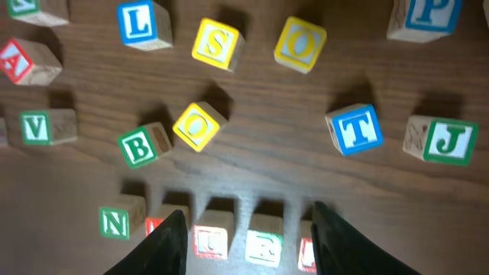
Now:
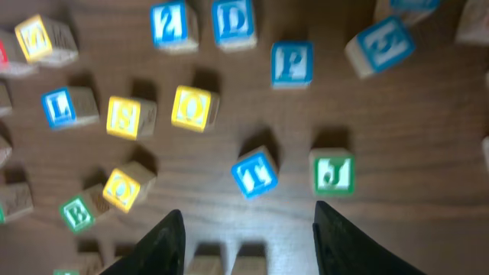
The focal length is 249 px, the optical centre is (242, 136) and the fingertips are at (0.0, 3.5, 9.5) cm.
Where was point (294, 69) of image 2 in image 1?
[434, 15]
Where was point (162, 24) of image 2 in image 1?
out of view
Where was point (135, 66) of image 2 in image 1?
out of view
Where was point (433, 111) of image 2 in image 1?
out of view
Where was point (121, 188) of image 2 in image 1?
[195, 125]
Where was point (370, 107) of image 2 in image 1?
out of view
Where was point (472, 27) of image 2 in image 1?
out of view
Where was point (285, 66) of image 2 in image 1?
[425, 10]
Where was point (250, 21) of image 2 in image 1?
out of view
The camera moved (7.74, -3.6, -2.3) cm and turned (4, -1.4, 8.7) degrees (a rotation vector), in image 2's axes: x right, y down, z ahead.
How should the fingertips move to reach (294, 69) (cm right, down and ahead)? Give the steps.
Same point in image 1: (434, 15)
Lens distortion: small
Corrected for the turn = (434, 15) rotated by (-4, 1.4, -8.7) degrees = (418, 7)
Disparity in x = 418 - 294 = 124 px
Pixels from centre = 418 - 242 = 176 px
Depth = (focal length × move right - pixels from centre × move ahead) / disparity = (249 × 7.74 - 176 × (-2.3)) / 124 = (1927.26 - (-404.8)) / 124 = 2332.06 / 124 = 18.8 cm
Right of the camera = (x - centre x) × depth / focal length = (294 - 242) × 18.8 / 249 = 3.9 cm
Down from the camera = (y - centre y) × depth / focal length = (69 - 136) × 18.8 / 249 = -5.1 cm
Offset = (right, down, depth) - fingertips = (3.9, -5.1, 18.8) - (0.0, 3.5, 9.5) = (3.9, -8.6, 9.3) cm
Between the fingers? no
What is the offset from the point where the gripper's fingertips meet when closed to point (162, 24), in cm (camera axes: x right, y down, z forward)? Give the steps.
Same point in image 1: out of view, so can't triangulate
Depth ≈ 19.7 cm
Right of the camera = (x - centre x) × depth / focal length = (162 - 242) × 19.7 / 249 = -6.3 cm
Down from the camera = (y - centre y) × depth / focal length = (24 - 136) × 19.7 / 249 = -8.9 cm
Offset = (right, down, depth) - fingertips = (-6.3, -8.9, 19.7) - (0.0, 3.5, 9.5) = (-6.3, -12.4, 10.2) cm
Between the fingers? no
